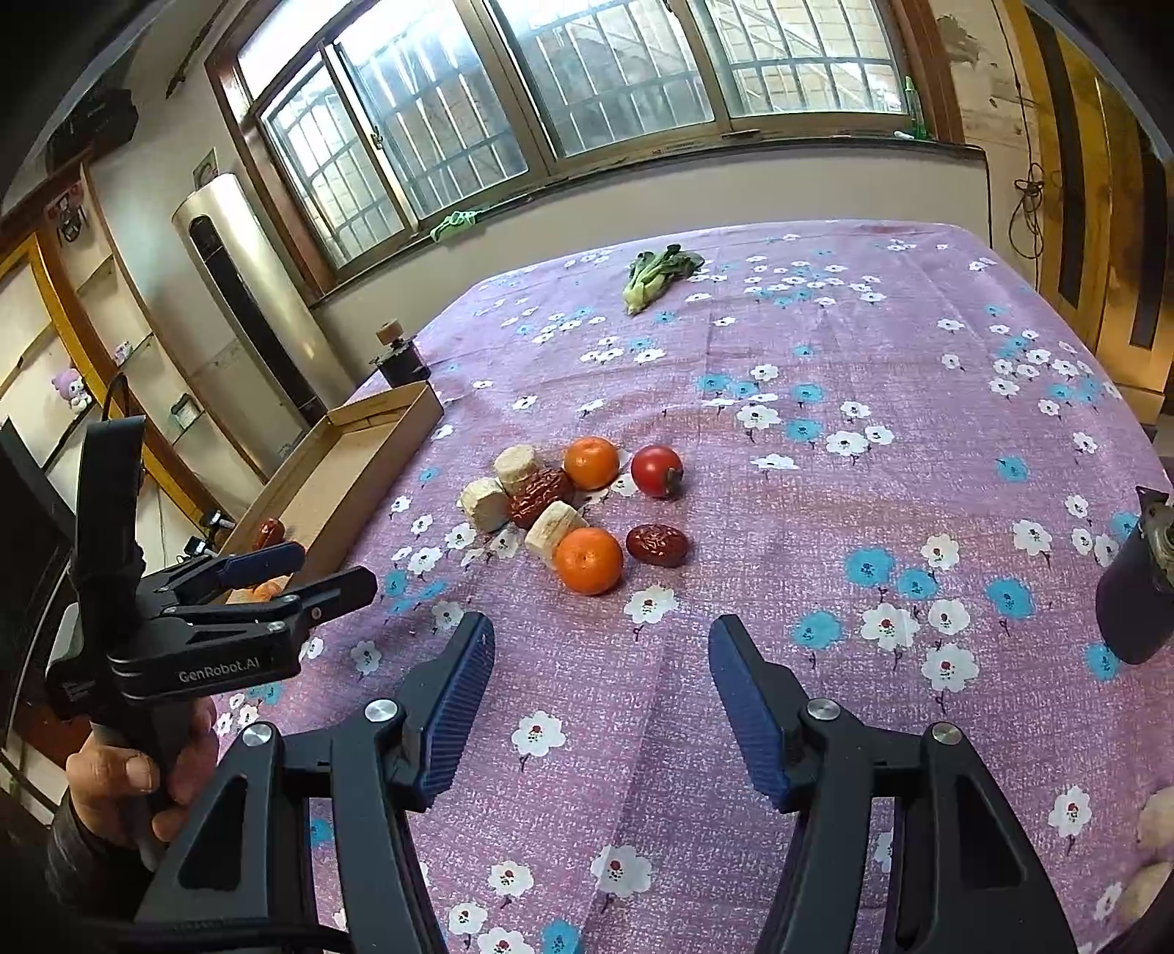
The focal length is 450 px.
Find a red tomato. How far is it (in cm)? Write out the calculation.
Location: (658, 472)
Endpoints: (631, 471), (683, 471)
Apparent span = 683 - 631 = 52 px
True span ≈ 3.0 cm
Distance = focal length * true span / apparent span = 450 * 3.0 / 52 = 26.0 cm
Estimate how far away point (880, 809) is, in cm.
11.5
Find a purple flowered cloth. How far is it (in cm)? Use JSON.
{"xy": [915, 465], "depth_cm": 21.3}
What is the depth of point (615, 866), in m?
0.135
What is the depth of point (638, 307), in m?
0.457
